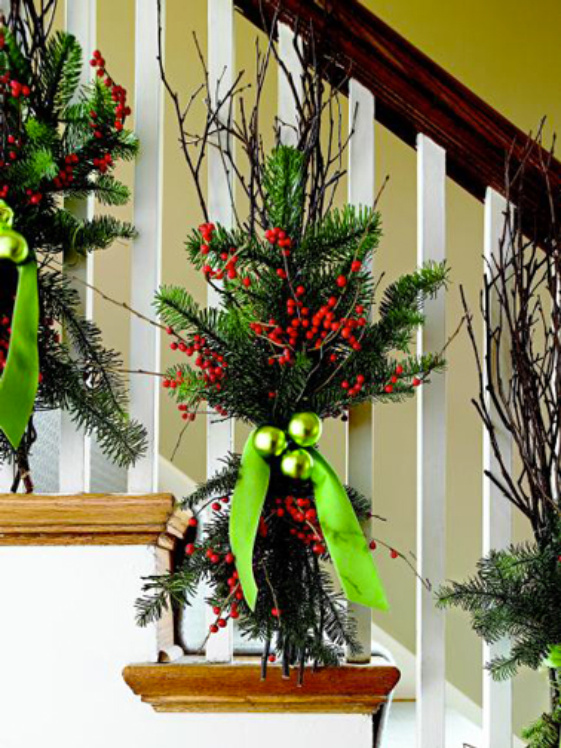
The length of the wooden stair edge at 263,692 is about 30 cm.
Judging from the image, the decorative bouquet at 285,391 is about 66 cm long.
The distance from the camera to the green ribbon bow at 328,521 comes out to 177 cm.
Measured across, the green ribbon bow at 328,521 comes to 16 cm.
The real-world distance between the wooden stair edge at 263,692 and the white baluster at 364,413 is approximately 35 cm.
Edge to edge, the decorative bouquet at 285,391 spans 27 cm.
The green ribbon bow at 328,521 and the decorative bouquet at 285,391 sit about 15 cm from each other.
